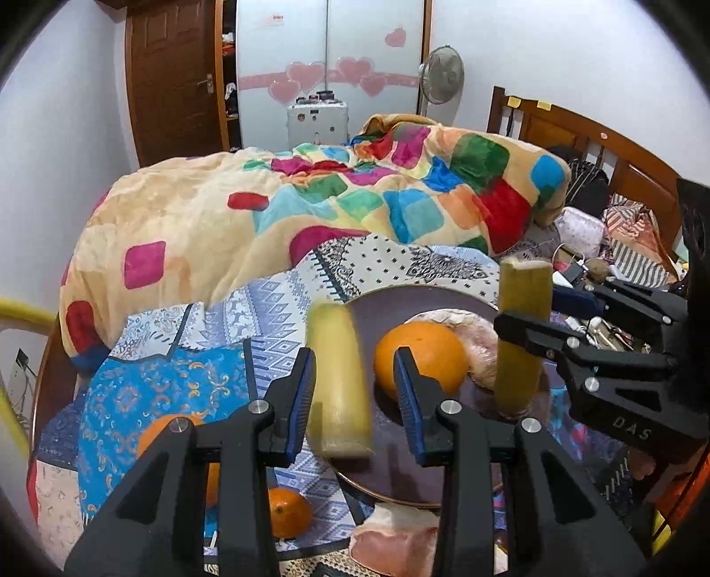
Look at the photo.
1. which one closer to camera, the dark round plate @ (391, 471) or the colourful blanket @ (355, 195)?
The dark round plate.
2. Please report the distance between the lens and point (520, 407). Measure in centimetres.
14.8 cm.
3. Compared with point (267, 269), is point (472, 106) farther from the camera?
Yes.
4. what depth is point (201, 218) at
Measure in centimetres.
41.7 cm.
5. So how far is the dark round plate @ (391, 471) from the colourful blanket @ (355, 195)? Measure in centimetres.
47.9 cm.
6. If I'm looking through this camera, how far away is point (325, 137)? Measure in centimetres.
142.7 cm.
7. How far is point (304, 54) from where the picture was taken? Measure in centimetres.
131.0 cm.
